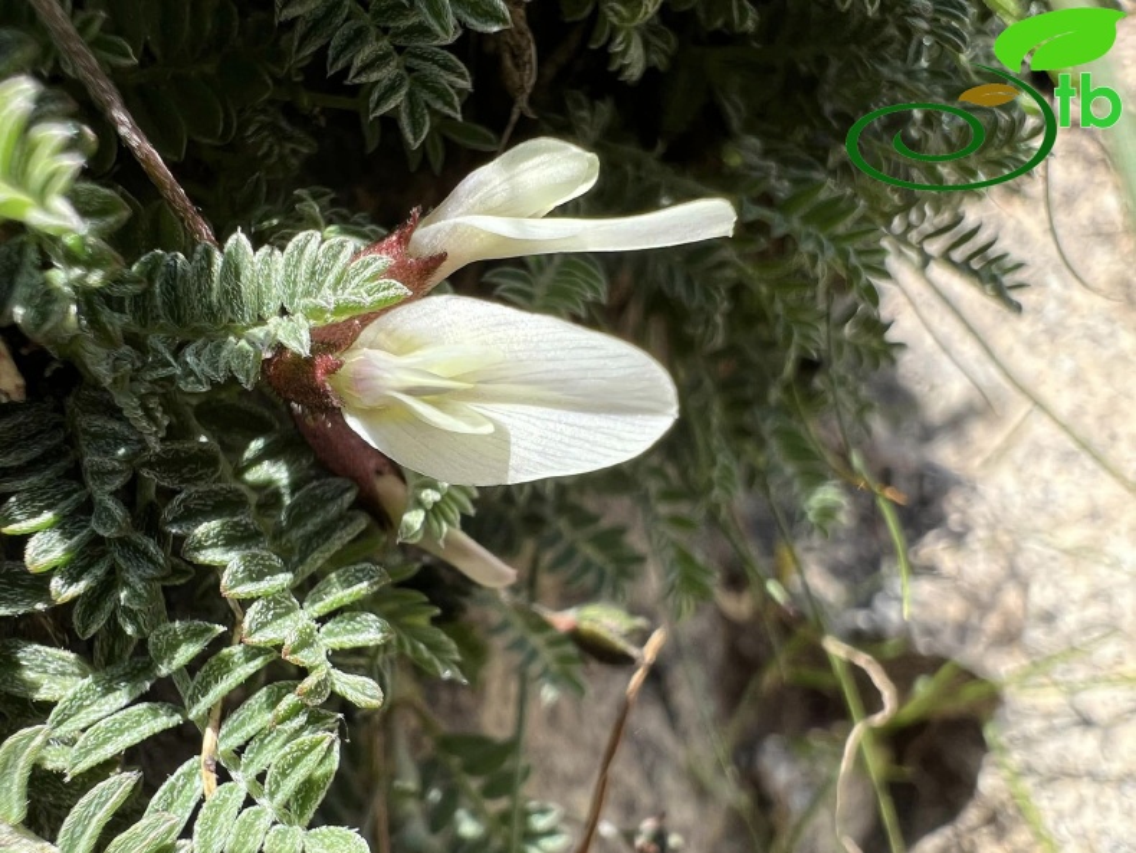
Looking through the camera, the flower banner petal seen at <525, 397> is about 7.7 cm away.
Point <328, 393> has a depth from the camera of 7.8 cm.
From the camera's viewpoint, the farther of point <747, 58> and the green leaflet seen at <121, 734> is point <747, 58>.
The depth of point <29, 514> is 7.7 cm.
